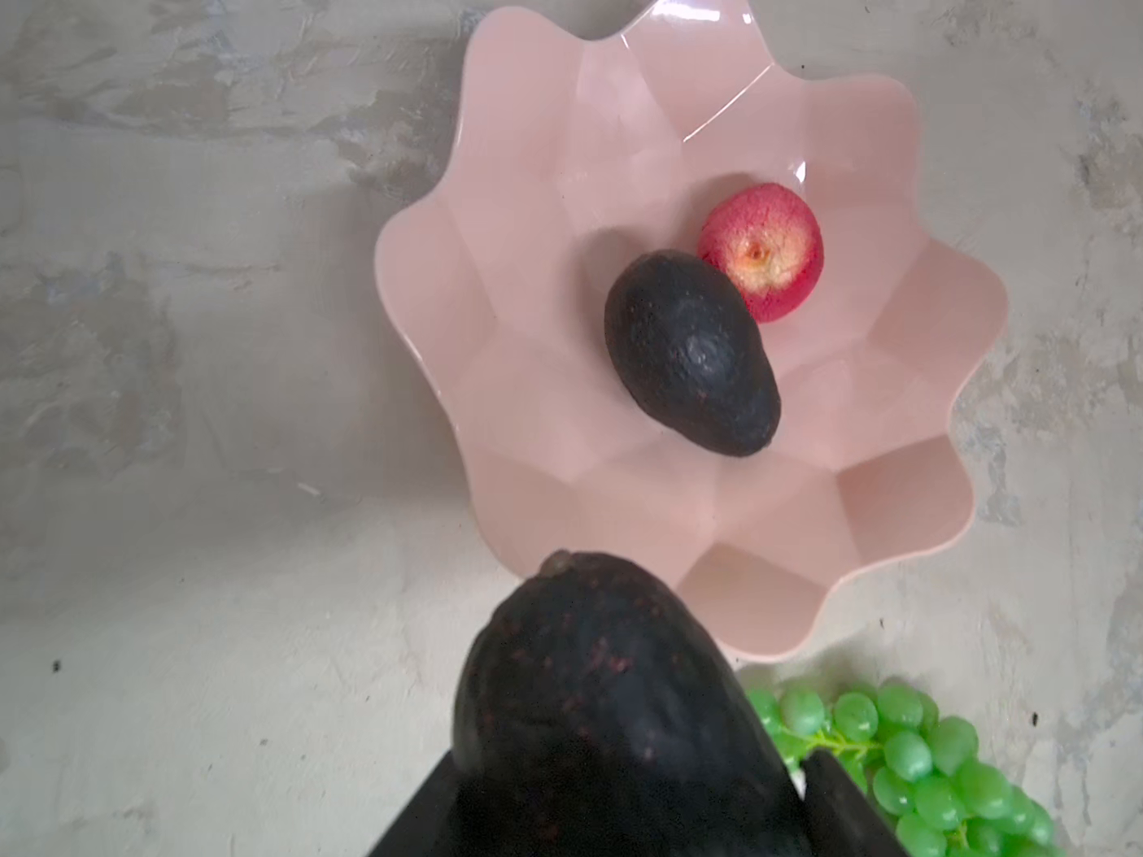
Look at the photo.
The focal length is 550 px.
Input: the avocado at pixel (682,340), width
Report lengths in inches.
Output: Close to 2.3 inches.
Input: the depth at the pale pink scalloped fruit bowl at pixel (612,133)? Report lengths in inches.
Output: Roughly 9.7 inches from the viewpoint.
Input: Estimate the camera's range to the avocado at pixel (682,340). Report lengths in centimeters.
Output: I'd estimate 20.9 centimeters.
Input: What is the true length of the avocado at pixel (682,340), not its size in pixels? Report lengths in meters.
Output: Looks like 0.087 meters.
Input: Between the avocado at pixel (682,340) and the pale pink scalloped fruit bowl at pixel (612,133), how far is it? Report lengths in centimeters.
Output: I'd say 10.6 centimeters.
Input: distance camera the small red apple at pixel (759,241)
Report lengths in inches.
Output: About 9.3 inches.
